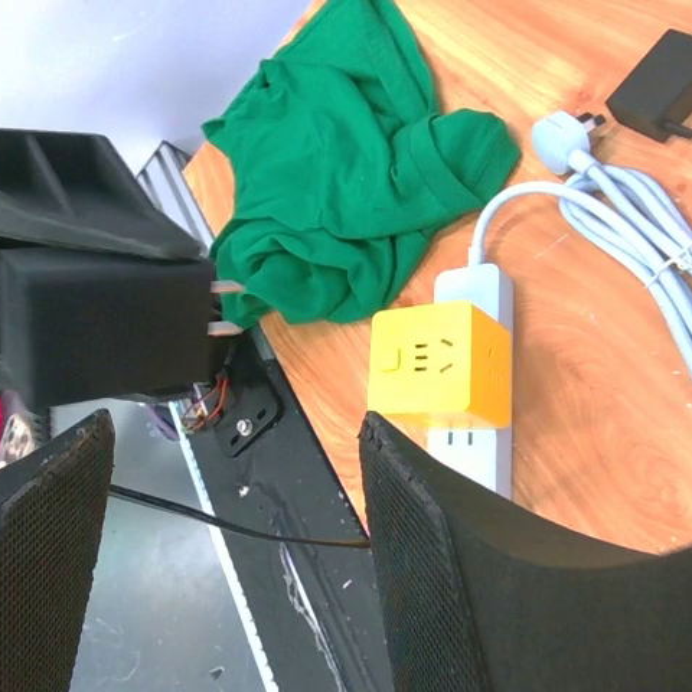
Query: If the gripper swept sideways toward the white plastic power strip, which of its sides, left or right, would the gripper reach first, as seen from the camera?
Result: left
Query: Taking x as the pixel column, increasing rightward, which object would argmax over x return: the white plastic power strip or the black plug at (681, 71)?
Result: the black plug
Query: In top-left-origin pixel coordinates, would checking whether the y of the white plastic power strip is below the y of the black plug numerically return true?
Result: no
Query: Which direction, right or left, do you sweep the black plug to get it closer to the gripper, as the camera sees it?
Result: left
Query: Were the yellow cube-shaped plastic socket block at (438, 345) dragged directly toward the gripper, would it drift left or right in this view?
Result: left
